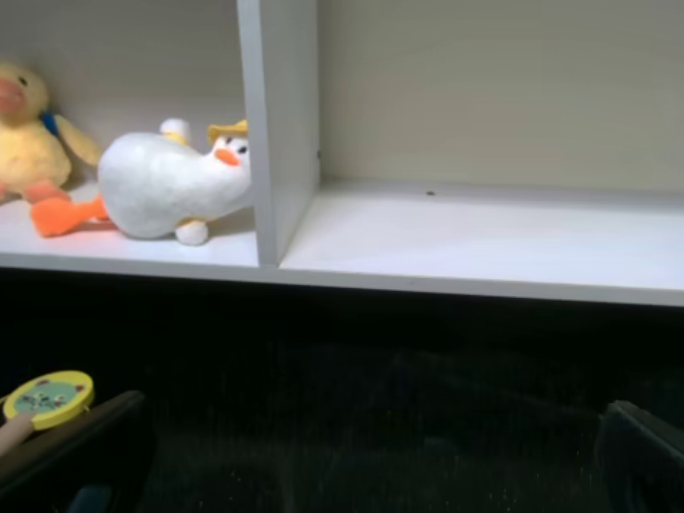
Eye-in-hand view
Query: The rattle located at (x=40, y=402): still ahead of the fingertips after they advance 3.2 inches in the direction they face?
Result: yes
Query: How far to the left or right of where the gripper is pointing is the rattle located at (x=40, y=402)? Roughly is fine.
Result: 9 inches left
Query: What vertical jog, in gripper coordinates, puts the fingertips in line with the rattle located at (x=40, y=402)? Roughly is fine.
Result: 6 inches down
